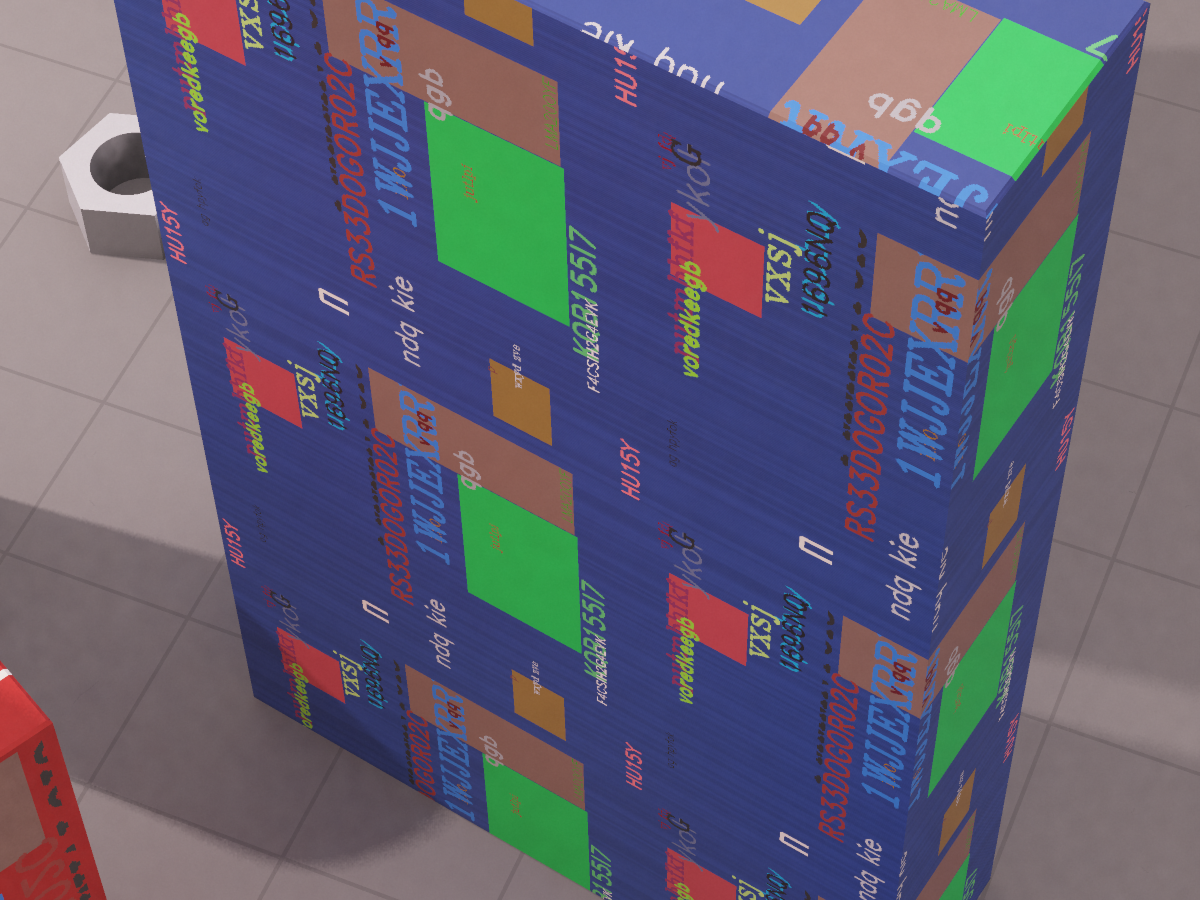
Q1. Distance of the spot at pixel <77, 871> from the lens? Report lengths in cm. A rough figure will do.
A1. 64

Q2. How far does the camera sit from the spot at pixel <1070, 381>? Report lengths in cm. A rough figure will do.
A2. 60

Q3. Is the spot at pixel <160, 265> less than 200 cm away from where the picture was taken?
A3. Yes

Q4. The spot at pixel <837, 332>: more than 30 cm from the lens or not?
A4. Yes

Q5. Which one is more distant from the lens: the spot at pixel <74, 197> or the spot at pixel <497, 529>?
A5. spot at pixel <74, 197>

Q6. Checking: how far is the spot at pixel <1187, 414> from my camera right now? Report lengths in cm. A rough figure will do.
A6. 86

Q7. Distance between the spot at pixel <77, 871> and the spot at pixel <1187, 414> please
Report lengths in cm. A rough figure will do.
A7. 37

